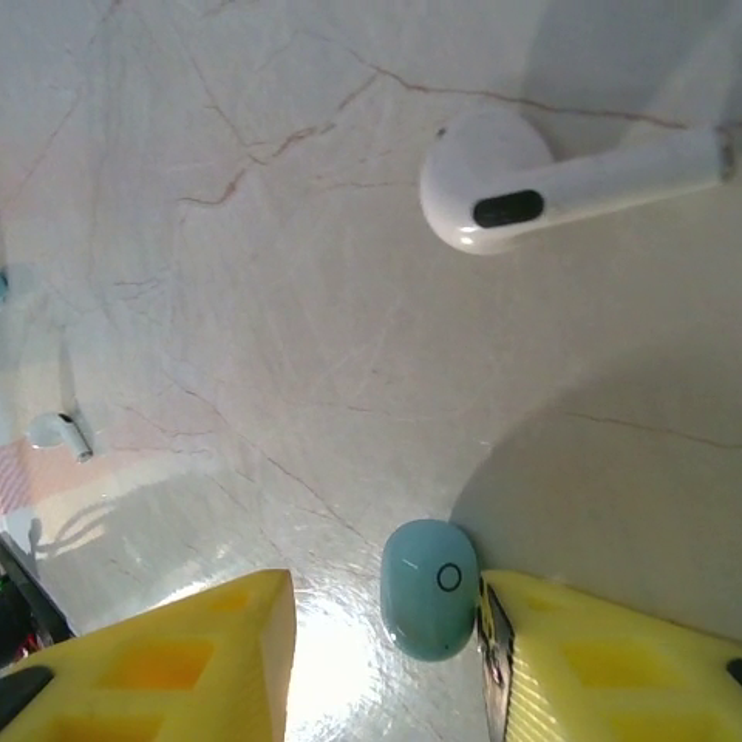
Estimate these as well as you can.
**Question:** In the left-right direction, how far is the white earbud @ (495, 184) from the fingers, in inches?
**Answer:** Right by 0.4 inches.

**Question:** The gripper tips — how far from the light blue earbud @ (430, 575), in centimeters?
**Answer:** ~0.8 centimeters.

